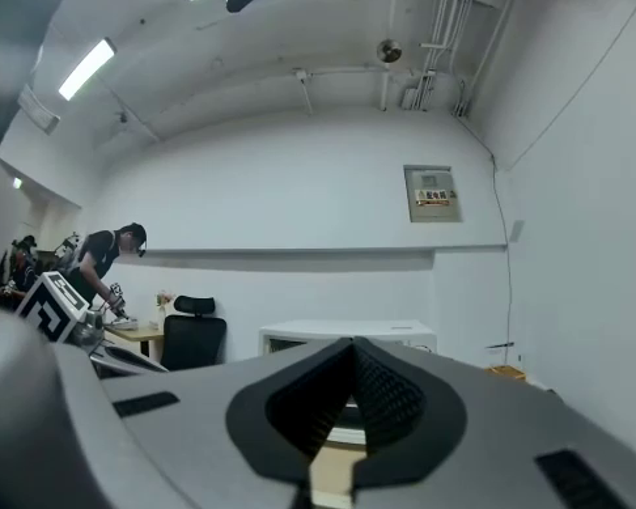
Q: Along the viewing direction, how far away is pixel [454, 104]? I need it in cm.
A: It's about 150.5 cm away.
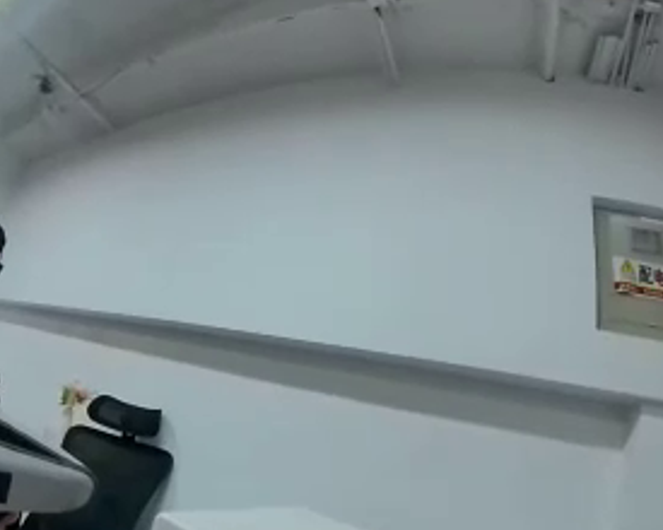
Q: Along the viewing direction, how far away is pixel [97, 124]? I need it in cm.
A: It's about 285.7 cm away.
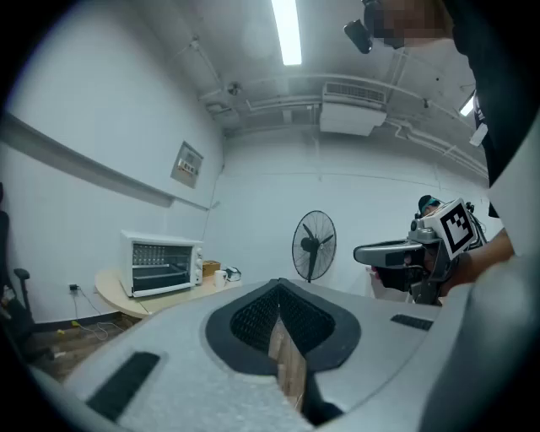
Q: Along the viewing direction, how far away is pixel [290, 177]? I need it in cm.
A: It's about 197.6 cm away.
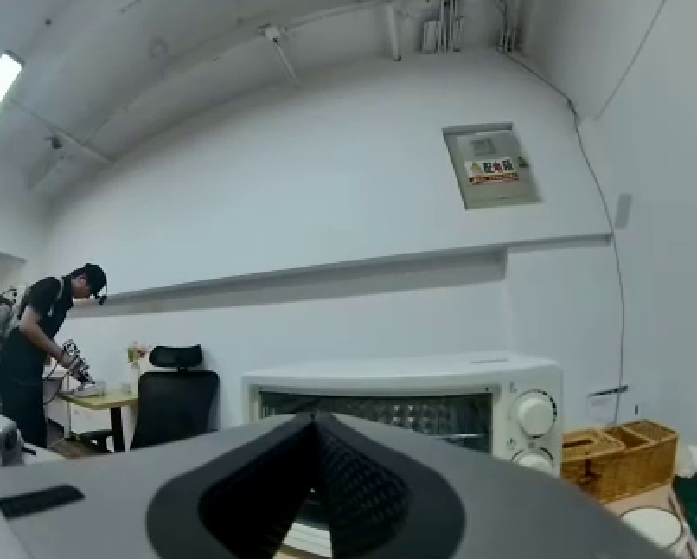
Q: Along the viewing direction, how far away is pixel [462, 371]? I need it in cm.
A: It's about 28.6 cm away.
